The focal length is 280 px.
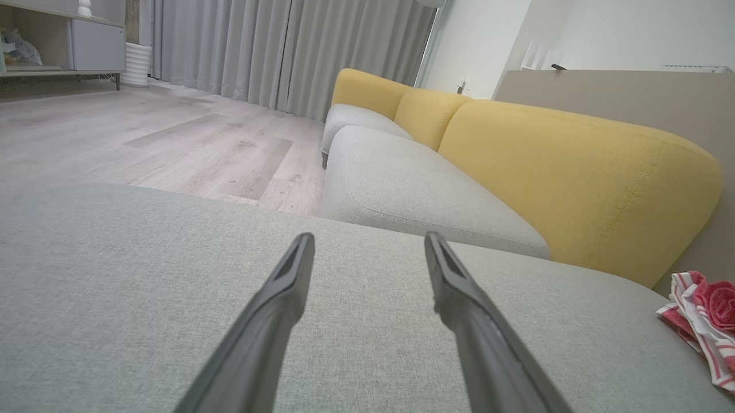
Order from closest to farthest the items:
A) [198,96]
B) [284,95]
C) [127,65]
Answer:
[127,65], [198,96], [284,95]

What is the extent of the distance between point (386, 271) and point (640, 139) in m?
0.734

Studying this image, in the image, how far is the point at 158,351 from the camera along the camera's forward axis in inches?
6.70

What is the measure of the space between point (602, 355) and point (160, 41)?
162.73 inches

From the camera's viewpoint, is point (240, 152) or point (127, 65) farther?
point (127, 65)

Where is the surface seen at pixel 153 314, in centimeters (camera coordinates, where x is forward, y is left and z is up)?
(19.1, 15.0, -6.7)

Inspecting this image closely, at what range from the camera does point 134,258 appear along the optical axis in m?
0.235

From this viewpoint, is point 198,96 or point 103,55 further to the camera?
point 198,96

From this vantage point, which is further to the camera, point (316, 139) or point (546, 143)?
point (316, 139)

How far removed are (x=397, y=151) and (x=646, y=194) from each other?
0.712 metres

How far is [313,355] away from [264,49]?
3.656m

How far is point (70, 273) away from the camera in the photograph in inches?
8.06

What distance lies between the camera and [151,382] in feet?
0.505

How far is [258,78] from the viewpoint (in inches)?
125.26

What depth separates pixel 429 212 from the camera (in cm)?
63.2

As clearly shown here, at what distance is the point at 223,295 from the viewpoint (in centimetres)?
22.3

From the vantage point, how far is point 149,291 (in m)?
0.208

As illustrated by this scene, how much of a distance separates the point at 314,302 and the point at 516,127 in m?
1.065

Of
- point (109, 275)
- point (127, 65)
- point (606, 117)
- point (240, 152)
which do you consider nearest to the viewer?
point (109, 275)

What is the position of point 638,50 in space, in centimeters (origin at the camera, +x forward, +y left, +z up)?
(116.2, -119.9, 74.3)

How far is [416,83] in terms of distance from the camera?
3363 mm

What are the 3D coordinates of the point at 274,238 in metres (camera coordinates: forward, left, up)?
(0.319, 0.106, -0.023)

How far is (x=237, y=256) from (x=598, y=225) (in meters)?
0.788
